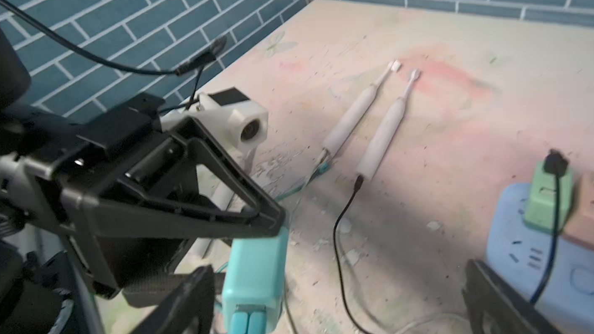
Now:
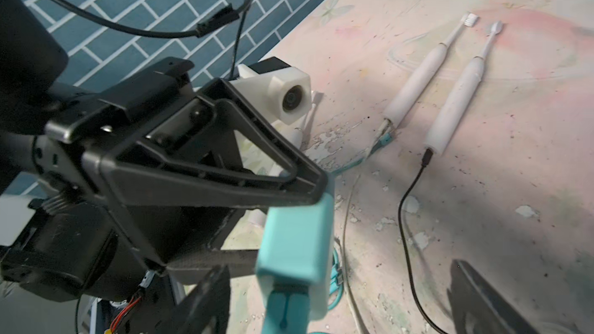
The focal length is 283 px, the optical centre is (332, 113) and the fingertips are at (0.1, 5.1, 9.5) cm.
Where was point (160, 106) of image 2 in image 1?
[135, 143]
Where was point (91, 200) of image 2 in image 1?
[54, 229]
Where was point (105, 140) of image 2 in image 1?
[85, 177]
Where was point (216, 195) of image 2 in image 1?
[188, 228]
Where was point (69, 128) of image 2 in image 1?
[51, 165]
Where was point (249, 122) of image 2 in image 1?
[217, 160]
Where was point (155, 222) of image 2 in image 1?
[117, 249]
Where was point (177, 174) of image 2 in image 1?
[155, 210]
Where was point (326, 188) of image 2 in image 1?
[283, 222]
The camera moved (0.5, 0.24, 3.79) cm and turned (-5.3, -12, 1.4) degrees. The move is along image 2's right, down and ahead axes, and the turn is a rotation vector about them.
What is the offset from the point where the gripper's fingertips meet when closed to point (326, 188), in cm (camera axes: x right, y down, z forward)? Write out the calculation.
Same point in image 1: (283, 222)
Lens distortion: small, but non-square pixels can throw off triangulation
Estimated depth ≈ 12.6 cm
Right of the camera ≈ -0.3 cm
Down from the camera ≈ 3.1 cm
From the fingertips = (right, down, depth) - fingertips = (-0.3, 3.1, 12.6) - (0.1, 5.1, 9.5) = (-0.4, -2.0, 3.1) cm
If I closed now, would that point be between the fingertips? no
